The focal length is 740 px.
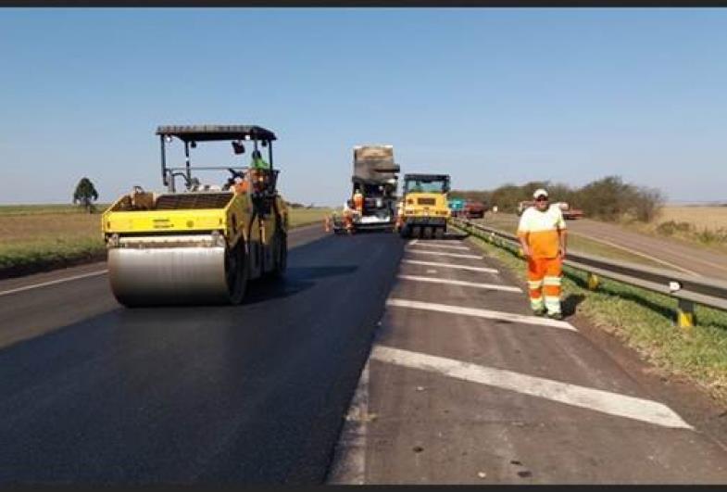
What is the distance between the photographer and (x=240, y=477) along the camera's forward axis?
422cm

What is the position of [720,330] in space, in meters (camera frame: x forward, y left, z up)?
(7.98, -3.83, -0.90)

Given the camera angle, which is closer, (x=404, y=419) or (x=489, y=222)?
(x=404, y=419)

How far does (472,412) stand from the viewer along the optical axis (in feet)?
17.9

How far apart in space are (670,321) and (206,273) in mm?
6019

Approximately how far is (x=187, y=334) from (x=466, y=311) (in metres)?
3.79

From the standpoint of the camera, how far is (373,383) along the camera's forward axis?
6.34 meters

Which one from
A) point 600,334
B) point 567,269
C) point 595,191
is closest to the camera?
point 600,334

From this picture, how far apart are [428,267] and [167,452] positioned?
12.8 m

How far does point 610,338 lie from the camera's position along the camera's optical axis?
827cm

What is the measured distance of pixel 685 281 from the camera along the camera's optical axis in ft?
26.3

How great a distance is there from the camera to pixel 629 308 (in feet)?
31.3

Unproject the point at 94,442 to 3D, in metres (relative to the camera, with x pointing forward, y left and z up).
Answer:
(4.86, 1.75, -1.28)

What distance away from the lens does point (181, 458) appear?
4539 millimetres

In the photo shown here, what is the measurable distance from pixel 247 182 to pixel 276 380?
619 centimetres

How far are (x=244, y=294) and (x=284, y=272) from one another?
3802mm

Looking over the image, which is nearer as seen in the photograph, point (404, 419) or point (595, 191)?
point (404, 419)

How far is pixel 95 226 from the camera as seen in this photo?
48.0 meters

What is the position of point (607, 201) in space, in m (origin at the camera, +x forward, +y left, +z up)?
(62.75, -20.52, 3.74)

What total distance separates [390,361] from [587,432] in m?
2.50

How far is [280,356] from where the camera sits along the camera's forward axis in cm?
750

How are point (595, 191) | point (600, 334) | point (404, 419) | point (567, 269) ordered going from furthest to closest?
point (595, 191), point (567, 269), point (600, 334), point (404, 419)
